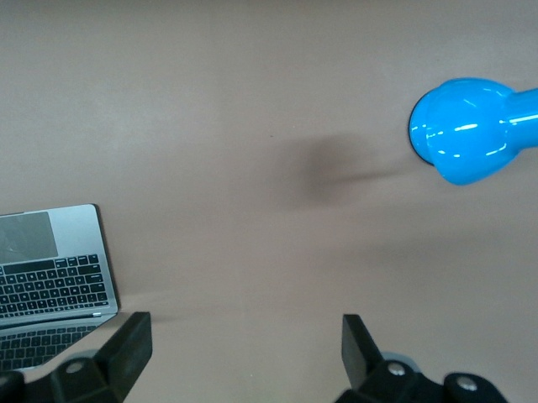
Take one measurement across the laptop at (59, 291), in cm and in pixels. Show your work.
Real span: about 26.8 cm
Edges: (59, 208), (59, 353)
Span in pixels = 353 - 208 = 145 px
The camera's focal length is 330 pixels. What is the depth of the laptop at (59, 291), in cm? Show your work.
Depth = focal length * real span / span in pixels = 330 * 26.8 / 145 = 61.0 cm
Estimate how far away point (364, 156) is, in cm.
57.7
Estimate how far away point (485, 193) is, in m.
0.59
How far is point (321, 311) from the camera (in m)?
0.62
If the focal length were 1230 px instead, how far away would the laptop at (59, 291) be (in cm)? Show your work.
Depth = focal length * real span / span in pixels = 1230 * 26.8 / 145 = 227.3 cm
